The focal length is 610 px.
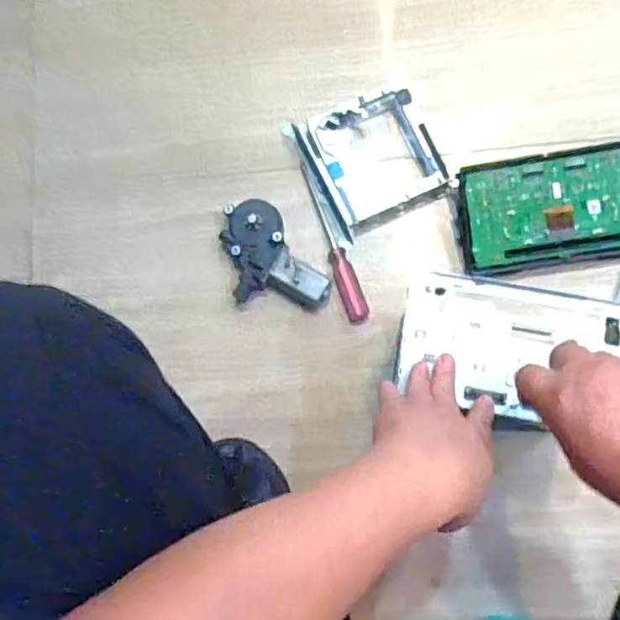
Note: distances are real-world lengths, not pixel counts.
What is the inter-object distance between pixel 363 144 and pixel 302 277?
18.6 centimetres

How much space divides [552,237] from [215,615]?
0.558 meters

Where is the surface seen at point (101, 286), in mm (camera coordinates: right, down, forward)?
(-254, -28, 738)

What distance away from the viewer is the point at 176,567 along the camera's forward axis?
11.07 inches

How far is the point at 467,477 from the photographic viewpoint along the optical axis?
14.07 inches

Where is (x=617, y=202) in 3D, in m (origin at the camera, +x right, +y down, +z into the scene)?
(0.338, -0.118, 0.668)

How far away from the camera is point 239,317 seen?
71.4cm

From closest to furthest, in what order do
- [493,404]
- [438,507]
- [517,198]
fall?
[438,507] → [493,404] → [517,198]

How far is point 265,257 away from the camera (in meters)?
0.689

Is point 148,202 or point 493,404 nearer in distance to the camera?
point 493,404

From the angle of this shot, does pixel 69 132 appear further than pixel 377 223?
Yes

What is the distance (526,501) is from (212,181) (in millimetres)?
530

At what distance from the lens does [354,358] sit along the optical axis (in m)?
0.704

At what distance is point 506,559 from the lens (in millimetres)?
643

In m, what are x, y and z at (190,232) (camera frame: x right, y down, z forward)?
(-0.150, -0.097, 0.761)

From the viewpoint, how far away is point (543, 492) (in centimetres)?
64.6

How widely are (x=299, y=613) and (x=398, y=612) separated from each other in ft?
1.311

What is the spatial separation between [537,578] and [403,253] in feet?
1.242

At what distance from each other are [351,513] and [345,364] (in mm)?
395

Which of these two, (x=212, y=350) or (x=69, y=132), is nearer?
(x=212, y=350)

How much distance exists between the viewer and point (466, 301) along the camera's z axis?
53.6 cm

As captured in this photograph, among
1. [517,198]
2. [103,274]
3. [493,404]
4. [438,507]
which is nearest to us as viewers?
[438,507]

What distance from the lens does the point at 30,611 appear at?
1.187ft
